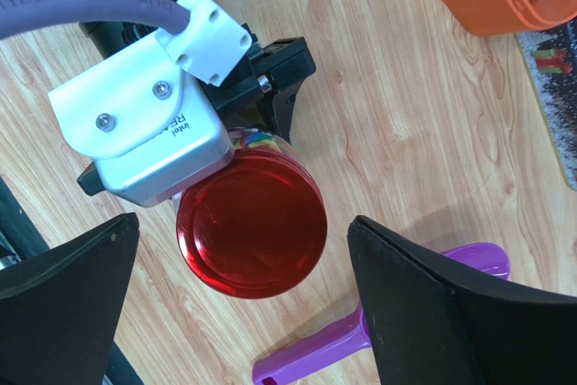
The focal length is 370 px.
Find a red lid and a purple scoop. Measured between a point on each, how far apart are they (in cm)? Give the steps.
Red lid: pixel (250, 218), depth ≈ 15.7 cm
Purple scoop: pixel (295, 361), depth ≈ 30.8 cm
Gap in the image plane ≈ 14.4 cm
Depth gap = 30.8 - 15.7 = 15.1 cm
Total distance = √(gap in the image plane² + depth gap²) = √(14.4² + 15.1²) = 20.9 cm
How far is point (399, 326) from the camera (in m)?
0.099
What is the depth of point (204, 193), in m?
0.151
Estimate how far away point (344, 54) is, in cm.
26.6
